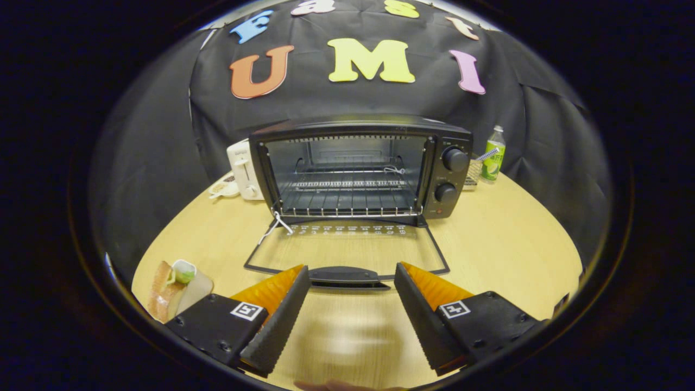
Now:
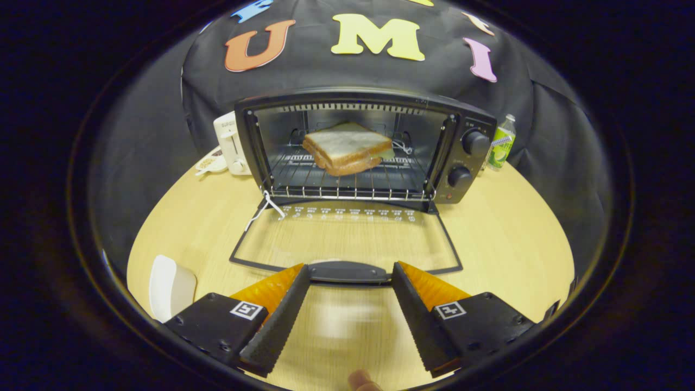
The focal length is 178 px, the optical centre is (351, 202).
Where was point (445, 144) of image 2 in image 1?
[427, 163]
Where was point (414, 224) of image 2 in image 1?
[407, 237]
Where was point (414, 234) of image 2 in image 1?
[406, 246]
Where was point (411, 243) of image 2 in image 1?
[404, 253]
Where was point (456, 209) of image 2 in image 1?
[449, 223]
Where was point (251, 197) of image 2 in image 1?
[262, 220]
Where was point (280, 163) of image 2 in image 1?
[288, 189]
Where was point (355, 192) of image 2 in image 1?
[351, 212]
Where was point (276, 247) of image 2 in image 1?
[284, 259]
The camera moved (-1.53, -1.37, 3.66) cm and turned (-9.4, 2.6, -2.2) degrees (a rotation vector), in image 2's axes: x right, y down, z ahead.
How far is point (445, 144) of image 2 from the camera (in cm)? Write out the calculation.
Same point in image 1: (427, 163)
Lens distortion: too large to triangulate
Depth by eye ≈ 18.9 cm
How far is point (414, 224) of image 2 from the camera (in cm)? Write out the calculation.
Same point in image 1: (407, 237)
Lens distortion: too large to triangulate
Depth by eye ≈ 25.4 cm
